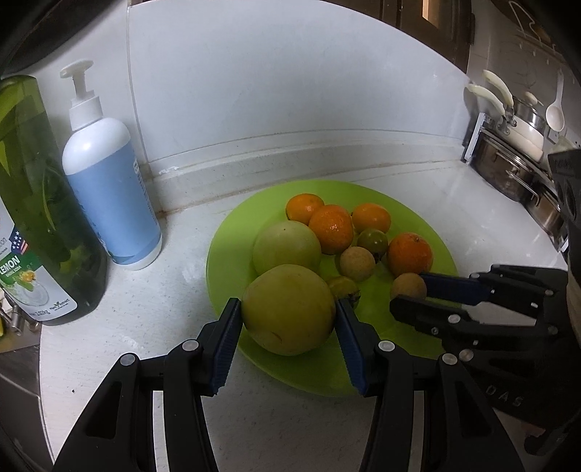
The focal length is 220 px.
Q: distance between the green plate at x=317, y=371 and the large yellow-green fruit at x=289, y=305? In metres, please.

0.051 metres

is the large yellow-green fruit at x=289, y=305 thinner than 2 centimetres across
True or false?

False

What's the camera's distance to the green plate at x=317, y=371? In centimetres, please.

11.4 centimetres

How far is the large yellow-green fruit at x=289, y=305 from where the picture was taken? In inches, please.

3.9 inches

